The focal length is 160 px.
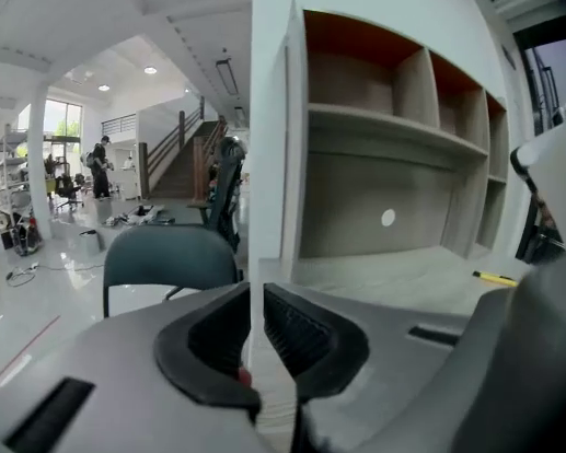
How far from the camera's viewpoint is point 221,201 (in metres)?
0.912

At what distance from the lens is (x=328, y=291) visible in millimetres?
341

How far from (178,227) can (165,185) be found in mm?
3870

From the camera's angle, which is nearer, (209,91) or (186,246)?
(186,246)

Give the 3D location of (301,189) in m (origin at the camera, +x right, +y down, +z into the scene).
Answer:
(0.031, -0.059, 0.264)

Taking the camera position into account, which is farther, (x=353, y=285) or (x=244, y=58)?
(x=244, y=58)

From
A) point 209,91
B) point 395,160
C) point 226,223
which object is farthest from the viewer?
point 209,91

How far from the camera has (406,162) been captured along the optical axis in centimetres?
40.6

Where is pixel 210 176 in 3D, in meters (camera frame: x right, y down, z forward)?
(-1.606, -1.105, 3.342)

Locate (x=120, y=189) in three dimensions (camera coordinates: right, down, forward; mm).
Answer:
(-3708, -750, 2664)

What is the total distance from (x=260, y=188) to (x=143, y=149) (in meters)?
4.074

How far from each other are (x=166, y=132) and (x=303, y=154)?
4.919 metres

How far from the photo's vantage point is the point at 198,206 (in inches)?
52.15

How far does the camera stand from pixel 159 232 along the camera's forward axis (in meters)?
0.405

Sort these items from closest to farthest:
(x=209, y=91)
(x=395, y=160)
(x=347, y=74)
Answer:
(x=347, y=74) → (x=395, y=160) → (x=209, y=91)

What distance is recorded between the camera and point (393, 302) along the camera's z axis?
1.000 feet

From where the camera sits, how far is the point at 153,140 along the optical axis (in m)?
2.901

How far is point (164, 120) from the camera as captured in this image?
121.66 inches

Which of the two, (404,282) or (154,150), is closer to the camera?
(404,282)

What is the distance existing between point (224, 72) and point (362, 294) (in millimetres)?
3458

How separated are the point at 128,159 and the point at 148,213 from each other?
2.371 metres

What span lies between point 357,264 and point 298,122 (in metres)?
0.386

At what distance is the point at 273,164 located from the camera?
37.1cm
